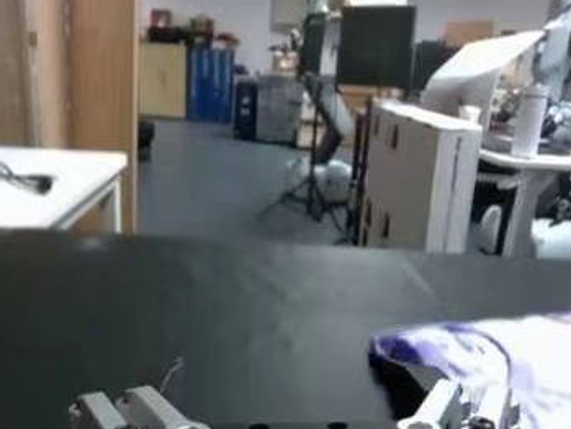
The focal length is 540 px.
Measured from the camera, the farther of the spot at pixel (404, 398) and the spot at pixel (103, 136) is the spot at pixel (103, 136).
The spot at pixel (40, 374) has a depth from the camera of 0.4 meters.
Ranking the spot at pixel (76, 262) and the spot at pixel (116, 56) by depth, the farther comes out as the spot at pixel (116, 56).
